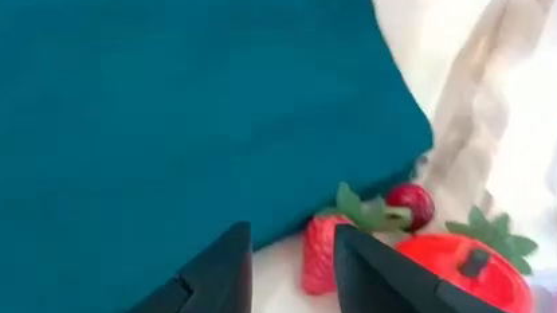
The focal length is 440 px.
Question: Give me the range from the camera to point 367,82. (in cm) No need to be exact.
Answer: ~21 centimeters

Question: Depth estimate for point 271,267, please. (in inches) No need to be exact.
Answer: ~7 inches

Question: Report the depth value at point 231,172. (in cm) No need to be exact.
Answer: ~17 centimeters

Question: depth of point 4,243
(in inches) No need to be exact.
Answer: ~5 inches

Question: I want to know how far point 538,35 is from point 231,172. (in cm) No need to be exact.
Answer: ~29 centimeters

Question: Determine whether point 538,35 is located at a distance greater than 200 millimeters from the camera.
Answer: yes

